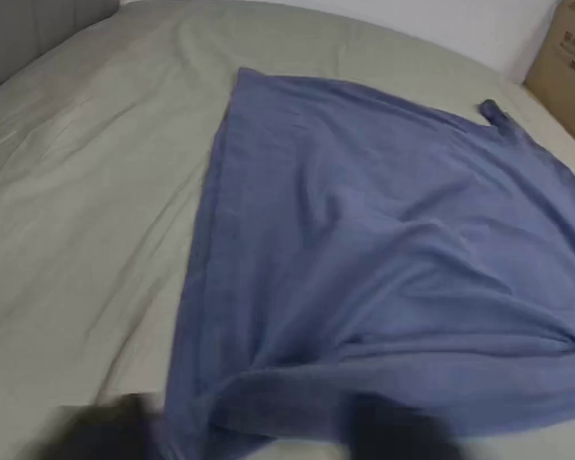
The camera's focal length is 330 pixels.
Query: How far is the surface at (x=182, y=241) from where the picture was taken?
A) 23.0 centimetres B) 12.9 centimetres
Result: A
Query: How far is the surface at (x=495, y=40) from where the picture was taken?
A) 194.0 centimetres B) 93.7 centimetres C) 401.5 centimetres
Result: B
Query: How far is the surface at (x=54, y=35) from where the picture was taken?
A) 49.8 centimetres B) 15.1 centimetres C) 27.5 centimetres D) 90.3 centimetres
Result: A
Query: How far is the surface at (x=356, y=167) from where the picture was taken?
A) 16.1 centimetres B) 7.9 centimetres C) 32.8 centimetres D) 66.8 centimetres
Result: C
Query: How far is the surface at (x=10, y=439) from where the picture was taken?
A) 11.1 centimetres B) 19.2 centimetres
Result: A
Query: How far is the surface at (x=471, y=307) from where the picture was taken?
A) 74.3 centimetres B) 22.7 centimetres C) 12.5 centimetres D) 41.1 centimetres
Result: B
